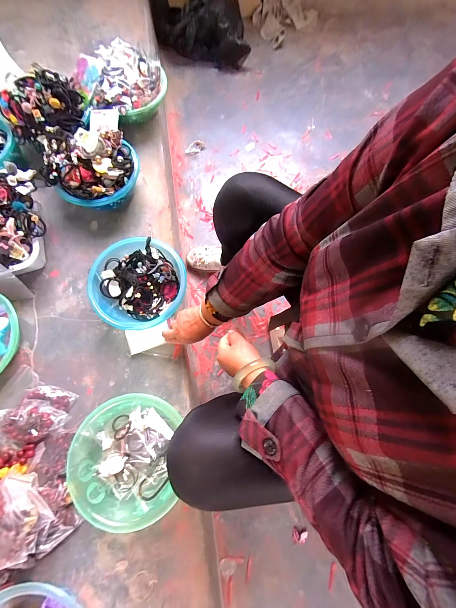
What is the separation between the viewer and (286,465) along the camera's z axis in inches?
11.38

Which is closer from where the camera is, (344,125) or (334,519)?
(334,519)

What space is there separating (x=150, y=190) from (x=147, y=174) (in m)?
0.062

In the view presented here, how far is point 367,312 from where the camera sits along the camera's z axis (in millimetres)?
200

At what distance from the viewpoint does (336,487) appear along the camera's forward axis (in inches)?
9.98

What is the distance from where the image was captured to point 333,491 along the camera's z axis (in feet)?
0.827

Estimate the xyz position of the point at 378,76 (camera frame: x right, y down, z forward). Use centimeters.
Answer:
(70.9, -106.7, 112.7)

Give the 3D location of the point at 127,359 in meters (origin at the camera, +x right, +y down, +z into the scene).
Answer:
(-0.247, 0.136, 0.590)

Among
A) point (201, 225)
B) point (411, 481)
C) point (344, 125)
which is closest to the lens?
point (411, 481)

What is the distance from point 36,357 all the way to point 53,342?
0.160 ft

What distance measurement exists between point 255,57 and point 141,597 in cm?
181.1

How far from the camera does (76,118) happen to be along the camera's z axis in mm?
656

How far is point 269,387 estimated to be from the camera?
0.336 m

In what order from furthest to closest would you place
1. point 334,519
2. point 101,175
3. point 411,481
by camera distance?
point 101,175 → point 334,519 → point 411,481

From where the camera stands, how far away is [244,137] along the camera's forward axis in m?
1.025

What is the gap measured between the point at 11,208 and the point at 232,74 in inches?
42.63

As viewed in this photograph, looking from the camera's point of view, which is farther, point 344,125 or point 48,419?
point 344,125

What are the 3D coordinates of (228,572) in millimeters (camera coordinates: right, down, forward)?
(1, 718, 642)

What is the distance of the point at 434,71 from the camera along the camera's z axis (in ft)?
3.798

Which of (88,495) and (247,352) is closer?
(247,352)

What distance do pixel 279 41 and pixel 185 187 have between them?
894 millimetres

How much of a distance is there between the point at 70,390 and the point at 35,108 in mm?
720

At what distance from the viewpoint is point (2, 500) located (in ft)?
1.413
